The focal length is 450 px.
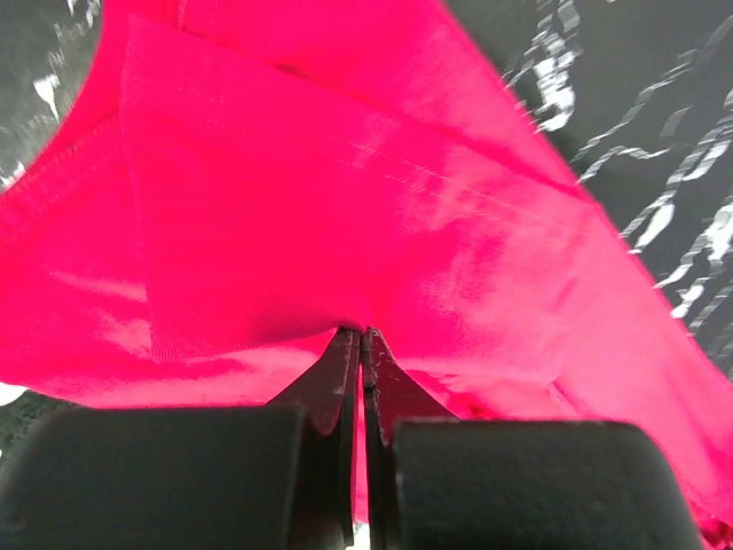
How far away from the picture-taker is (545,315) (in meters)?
0.230

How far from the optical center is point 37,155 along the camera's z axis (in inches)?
5.87

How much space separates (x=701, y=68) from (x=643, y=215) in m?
0.074

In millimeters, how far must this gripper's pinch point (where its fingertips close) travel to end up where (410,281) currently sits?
51

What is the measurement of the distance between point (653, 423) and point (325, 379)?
0.315 metres

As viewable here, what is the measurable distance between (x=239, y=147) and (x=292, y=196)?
2.5 centimetres

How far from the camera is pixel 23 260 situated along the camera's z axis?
15.1 cm

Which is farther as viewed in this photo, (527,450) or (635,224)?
(635,224)

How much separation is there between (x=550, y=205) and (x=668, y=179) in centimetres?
8.5

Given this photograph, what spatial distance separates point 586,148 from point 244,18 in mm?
163

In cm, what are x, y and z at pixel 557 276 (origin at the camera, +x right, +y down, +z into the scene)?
(9.5, -0.1, 22.3)

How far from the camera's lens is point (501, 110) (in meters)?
0.187

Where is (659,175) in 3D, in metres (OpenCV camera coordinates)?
(0.154, -0.055, 0.235)

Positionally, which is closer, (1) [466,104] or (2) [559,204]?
(1) [466,104]

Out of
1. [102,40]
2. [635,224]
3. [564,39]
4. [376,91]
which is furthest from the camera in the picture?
[635,224]

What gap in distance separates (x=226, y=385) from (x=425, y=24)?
0.547ft

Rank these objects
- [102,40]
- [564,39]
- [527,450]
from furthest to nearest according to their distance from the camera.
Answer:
[564,39] → [102,40] → [527,450]

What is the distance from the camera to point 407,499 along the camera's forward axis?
0.032 metres

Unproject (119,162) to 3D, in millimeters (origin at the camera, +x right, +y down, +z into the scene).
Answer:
(-80, -38, 143)

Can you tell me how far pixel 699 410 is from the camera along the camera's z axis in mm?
330

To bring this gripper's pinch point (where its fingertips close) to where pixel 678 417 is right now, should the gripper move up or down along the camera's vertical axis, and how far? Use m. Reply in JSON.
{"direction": "down", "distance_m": 0.082}

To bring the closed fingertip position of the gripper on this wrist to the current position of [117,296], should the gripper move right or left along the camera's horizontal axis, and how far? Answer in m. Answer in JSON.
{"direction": "left", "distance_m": 0.093}

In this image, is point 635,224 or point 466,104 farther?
point 635,224

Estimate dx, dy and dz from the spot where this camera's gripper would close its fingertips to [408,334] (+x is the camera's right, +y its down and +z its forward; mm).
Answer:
(20, 5, 50)

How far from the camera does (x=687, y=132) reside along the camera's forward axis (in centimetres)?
22.9

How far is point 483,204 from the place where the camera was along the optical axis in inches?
7.65

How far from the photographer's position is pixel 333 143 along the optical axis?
164 mm
